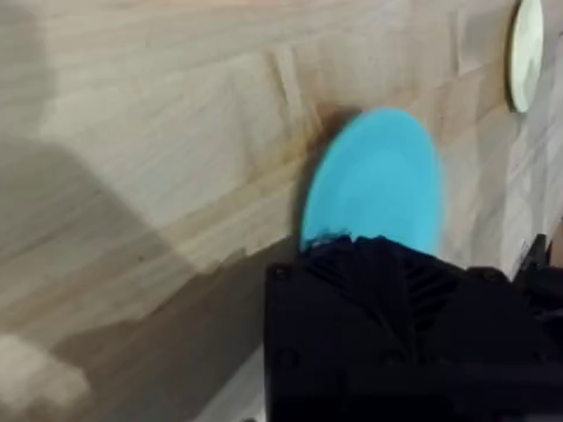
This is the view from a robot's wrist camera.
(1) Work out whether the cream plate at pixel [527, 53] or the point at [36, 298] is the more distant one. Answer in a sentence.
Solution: Of the cream plate at pixel [527, 53] and the point at [36, 298], the more remote from the camera is the cream plate at pixel [527, 53].
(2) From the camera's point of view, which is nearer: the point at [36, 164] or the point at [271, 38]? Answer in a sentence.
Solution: Between the point at [36, 164] and the point at [271, 38], the one closer to the camera is the point at [36, 164].
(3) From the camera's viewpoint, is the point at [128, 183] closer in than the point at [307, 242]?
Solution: Yes
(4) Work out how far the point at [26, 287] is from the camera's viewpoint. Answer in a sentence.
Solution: Relative to the camera, the point at [26, 287] sits at a depth of 10.6 centimeters.
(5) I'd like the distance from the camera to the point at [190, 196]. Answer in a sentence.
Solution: The depth at the point at [190, 196] is 14.5 centimeters.
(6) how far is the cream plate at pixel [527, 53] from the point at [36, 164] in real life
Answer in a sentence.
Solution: The vector from the point at [36, 164] to the cream plate at pixel [527, 53] has a length of 49.6 centimeters.
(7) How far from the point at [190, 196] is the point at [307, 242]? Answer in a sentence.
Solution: A string stretched from the point at [307, 242] to the point at [190, 196] would measure 6.7 centimeters.
